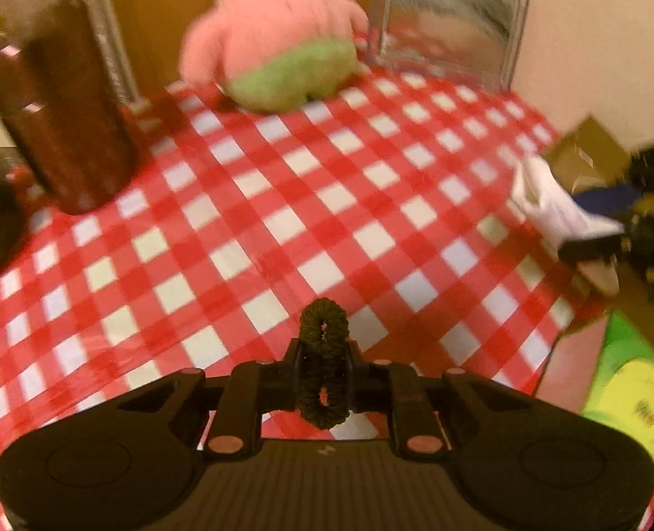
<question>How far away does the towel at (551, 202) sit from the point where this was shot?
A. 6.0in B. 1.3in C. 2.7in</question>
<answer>A</answer>
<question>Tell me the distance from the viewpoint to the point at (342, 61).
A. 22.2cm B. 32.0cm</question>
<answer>B</answer>
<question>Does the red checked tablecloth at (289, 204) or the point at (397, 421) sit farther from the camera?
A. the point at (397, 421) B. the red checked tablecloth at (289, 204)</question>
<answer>B</answer>
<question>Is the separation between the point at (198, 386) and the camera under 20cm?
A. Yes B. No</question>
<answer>A</answer>
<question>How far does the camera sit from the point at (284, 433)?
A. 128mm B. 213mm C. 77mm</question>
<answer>B</answer>
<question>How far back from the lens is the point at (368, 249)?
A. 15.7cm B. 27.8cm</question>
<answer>B</answer>
